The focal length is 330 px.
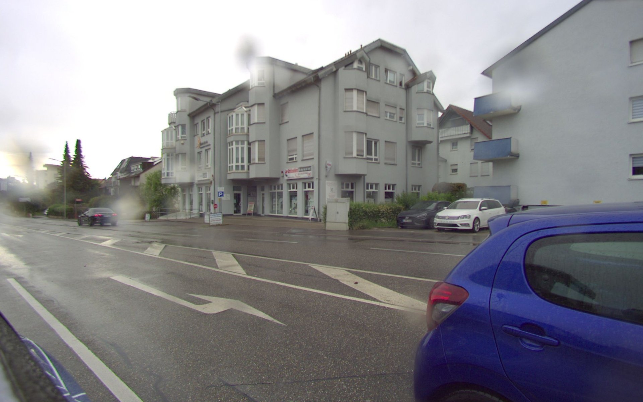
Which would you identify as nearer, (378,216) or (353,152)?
(378,216)

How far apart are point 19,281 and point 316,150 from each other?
17.4 m

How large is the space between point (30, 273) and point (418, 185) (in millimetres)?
25966

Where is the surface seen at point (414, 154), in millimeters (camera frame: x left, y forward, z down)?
(-9366, 31989, -4193)

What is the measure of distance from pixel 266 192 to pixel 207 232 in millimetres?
9636

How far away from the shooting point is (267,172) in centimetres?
2554

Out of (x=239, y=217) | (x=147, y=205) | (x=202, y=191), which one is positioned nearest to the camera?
(x=239, y=217)

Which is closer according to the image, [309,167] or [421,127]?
[309,167]

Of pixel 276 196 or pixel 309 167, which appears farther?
pixel 276 196

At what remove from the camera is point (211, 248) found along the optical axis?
11.4 m

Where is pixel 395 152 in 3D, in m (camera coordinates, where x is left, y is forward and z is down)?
(-6.29, 26.64, -3.64)

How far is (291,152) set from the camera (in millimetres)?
24995

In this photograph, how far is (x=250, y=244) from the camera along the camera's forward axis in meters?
12.2

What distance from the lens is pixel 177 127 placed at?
33.3 m

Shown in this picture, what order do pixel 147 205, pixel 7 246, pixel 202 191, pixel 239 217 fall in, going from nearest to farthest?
pixel 7 246
pixel 239 217
pixel 202 191
pixel 147 205

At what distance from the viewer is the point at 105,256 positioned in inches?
386

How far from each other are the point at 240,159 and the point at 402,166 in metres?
13.1

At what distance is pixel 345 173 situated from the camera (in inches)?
875

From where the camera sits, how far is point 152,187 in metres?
41.1

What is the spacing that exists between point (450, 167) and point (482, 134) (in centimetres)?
517

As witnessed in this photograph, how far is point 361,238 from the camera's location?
13.6m

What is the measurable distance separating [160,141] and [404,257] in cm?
3321

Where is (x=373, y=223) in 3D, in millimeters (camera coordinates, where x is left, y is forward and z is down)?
(-3004, 17515, 1190)
